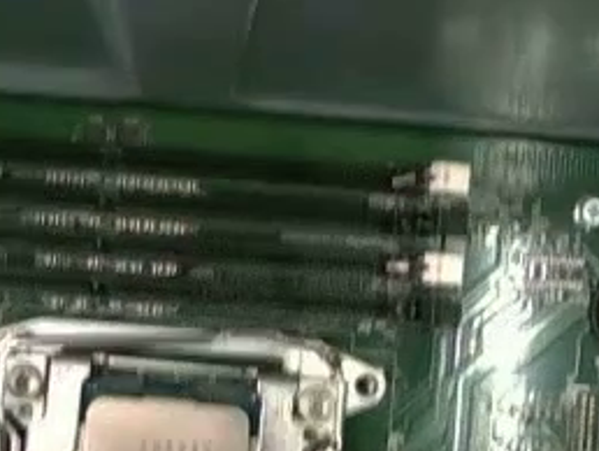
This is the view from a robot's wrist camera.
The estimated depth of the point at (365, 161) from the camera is 230 millimetres.
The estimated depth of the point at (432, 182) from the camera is 217 millimetres.
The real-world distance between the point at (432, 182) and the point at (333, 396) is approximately 56 millimetres.
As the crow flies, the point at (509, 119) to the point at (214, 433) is 101 millimetres.
